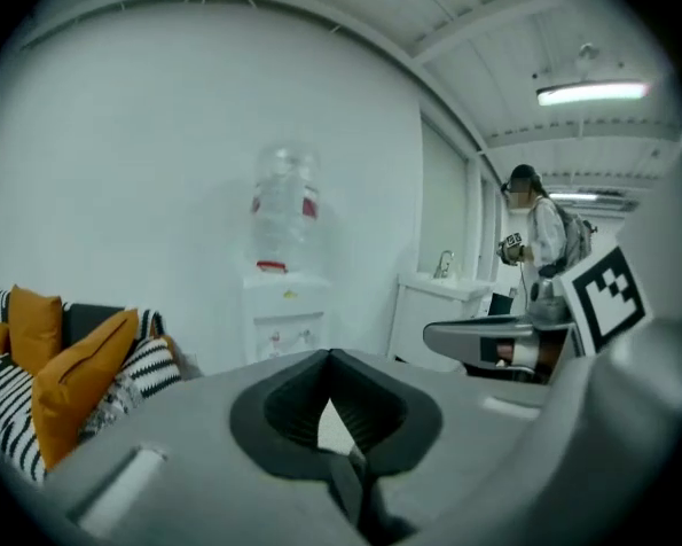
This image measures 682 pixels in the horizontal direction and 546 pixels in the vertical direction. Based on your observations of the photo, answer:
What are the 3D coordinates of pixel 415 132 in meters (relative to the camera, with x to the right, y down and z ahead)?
(0.667, -1.219, 1.203)

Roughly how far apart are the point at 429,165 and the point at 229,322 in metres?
2.236

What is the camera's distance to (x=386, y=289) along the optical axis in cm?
121.7

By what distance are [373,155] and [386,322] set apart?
3.902 ft

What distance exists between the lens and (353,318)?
1.091 metres

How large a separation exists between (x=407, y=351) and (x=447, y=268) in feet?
2.893

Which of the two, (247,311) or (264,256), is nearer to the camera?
(247,311)

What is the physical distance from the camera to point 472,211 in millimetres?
2205

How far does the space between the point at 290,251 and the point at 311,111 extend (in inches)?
33.42

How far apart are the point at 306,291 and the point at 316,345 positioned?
235 mm

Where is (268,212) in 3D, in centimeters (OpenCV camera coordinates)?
(-23.0, -19.3, 51.0)

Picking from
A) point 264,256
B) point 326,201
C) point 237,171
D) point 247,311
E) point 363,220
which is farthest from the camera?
point 363,220

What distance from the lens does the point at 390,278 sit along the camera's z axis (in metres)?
1.221

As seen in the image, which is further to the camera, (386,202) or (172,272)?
(386,202)

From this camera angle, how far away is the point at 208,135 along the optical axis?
1.725 feet

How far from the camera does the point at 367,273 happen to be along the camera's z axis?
1098 millimetres

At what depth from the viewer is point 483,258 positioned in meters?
2.808

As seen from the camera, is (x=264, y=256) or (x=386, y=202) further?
(x=386, y=202)

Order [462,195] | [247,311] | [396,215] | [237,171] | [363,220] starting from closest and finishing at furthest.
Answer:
1. [247,311]
2. [237,171]
3. [363,220]
4. [396,215]
5. [462,195]

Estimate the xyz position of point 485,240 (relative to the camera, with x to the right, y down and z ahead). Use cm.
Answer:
(276.2, -60.3, 276.9)

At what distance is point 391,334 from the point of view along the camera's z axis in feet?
4.243

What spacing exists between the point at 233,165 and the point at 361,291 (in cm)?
98.0

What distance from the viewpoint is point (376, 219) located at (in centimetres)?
108.0
